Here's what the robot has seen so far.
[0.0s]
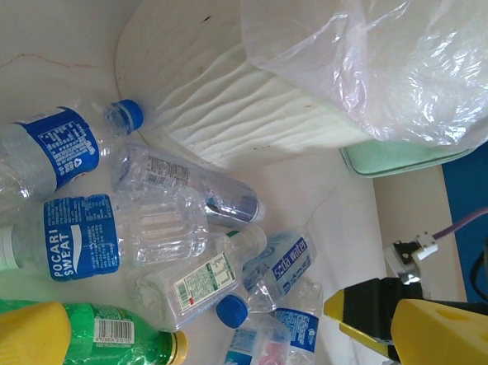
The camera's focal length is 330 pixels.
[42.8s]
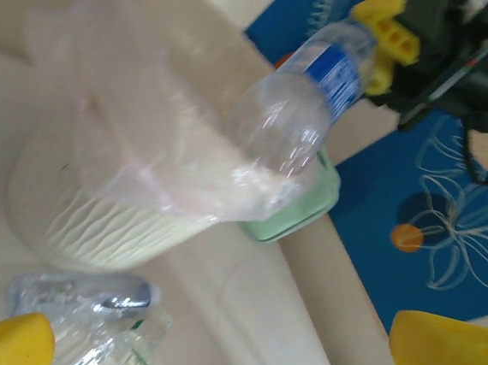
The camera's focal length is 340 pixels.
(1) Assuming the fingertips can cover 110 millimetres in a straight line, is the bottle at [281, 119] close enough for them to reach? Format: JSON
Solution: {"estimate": false}
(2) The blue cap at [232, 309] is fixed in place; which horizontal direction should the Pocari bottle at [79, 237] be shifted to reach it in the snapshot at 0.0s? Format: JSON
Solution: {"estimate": "right"}
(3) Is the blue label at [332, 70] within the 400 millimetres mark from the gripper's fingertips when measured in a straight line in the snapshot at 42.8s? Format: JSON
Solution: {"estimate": true}
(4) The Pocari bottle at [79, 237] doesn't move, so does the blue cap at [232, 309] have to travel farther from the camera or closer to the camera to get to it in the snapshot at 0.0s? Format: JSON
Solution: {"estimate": "closer"}
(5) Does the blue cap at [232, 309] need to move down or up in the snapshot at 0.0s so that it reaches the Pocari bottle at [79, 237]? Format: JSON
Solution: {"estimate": "up"}
